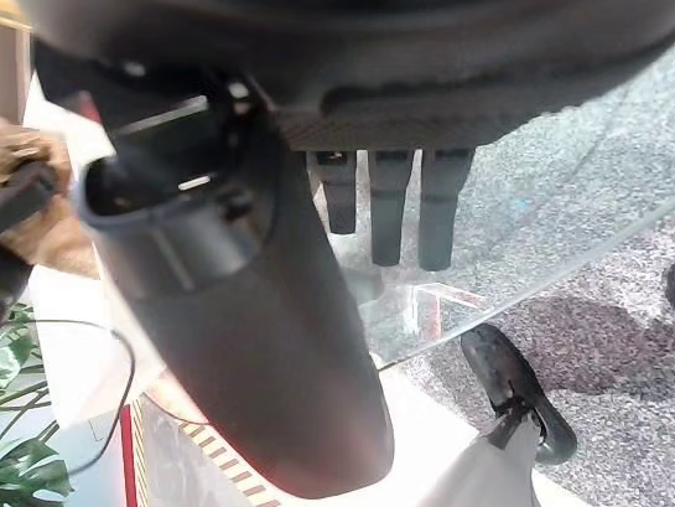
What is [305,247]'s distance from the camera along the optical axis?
7.1cm

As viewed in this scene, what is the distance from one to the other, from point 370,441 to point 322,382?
2.9 centimetres

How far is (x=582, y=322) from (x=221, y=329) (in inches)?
22.47

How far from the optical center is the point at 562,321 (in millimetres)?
518

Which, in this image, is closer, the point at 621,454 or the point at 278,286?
the point at 278,286

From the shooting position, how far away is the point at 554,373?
52.7 centimetres

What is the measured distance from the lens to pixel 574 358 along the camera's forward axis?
51.1 cm

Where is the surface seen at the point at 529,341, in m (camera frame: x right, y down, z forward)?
(0.285, 0.131, 0.545)

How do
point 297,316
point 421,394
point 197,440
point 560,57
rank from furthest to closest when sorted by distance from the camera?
point 197,440, point 421,394, point 297,316, point 560,57

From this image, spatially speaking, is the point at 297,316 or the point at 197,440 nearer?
the point at 297,316

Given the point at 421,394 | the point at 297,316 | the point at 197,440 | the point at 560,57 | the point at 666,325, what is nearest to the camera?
the point at 560,57

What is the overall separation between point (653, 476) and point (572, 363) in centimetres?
16.0

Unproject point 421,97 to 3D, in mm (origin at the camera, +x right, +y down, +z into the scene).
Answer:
(13, -24, 57)

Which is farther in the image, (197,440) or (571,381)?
(197,440)

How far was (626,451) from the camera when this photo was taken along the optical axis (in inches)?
18.82

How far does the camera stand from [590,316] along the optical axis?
0.498m

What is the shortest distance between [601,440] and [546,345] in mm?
138

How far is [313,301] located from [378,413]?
0.148 ft

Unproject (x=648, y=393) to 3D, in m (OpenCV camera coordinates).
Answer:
(0.396, 0.179, 0.461)

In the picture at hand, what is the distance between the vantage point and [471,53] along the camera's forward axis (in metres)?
0.050

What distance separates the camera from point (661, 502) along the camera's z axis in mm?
456

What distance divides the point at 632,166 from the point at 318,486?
0.560 meters

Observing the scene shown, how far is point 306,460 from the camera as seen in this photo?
9.1cm
